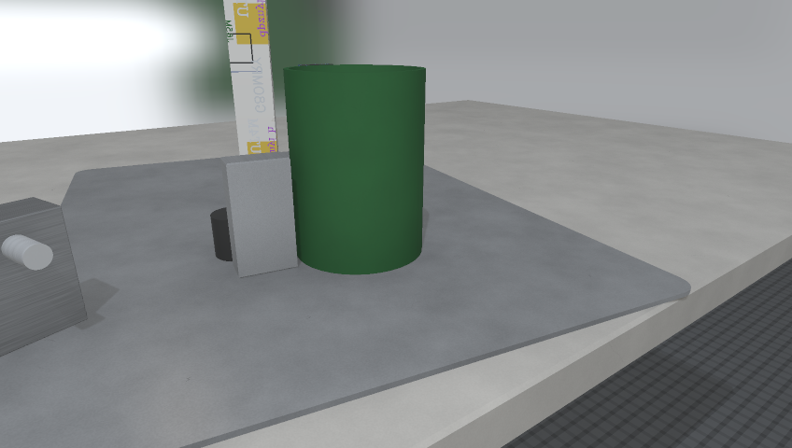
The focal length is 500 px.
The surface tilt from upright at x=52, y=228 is 0°.
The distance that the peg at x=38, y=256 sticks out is 0.019 m.
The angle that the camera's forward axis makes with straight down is 70°.
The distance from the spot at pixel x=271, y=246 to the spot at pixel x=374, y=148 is 0.084 m.
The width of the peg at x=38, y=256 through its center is 0.011 m.
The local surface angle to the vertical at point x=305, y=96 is 0°.
